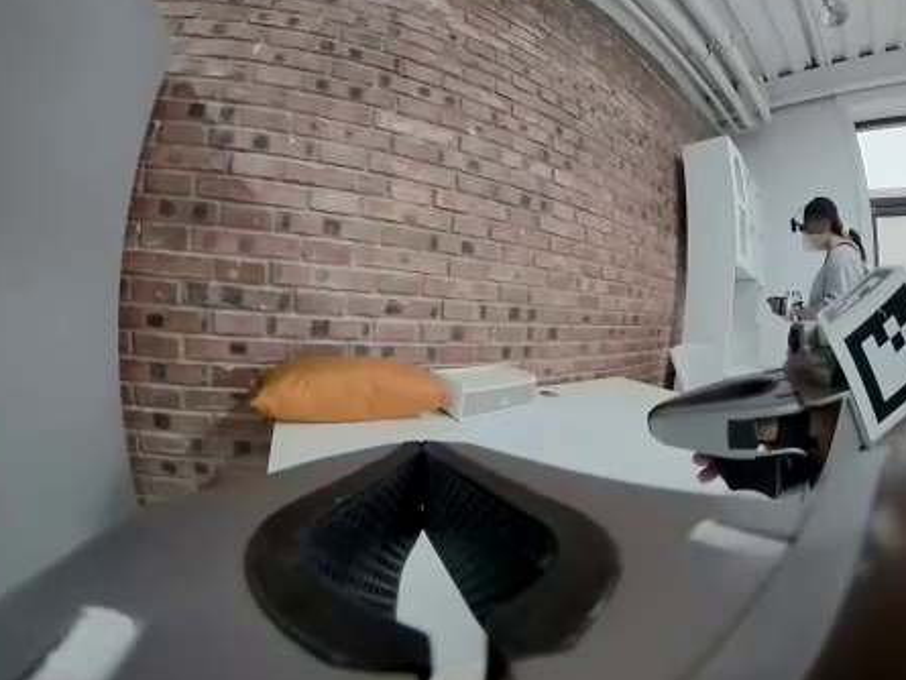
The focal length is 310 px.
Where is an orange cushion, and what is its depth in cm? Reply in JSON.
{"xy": [310, 387], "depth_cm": 52.3}
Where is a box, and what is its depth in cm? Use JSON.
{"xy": [481, 391], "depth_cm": 66.3}
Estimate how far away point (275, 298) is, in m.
0.641
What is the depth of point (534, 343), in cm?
96.1
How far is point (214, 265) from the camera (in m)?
0.583
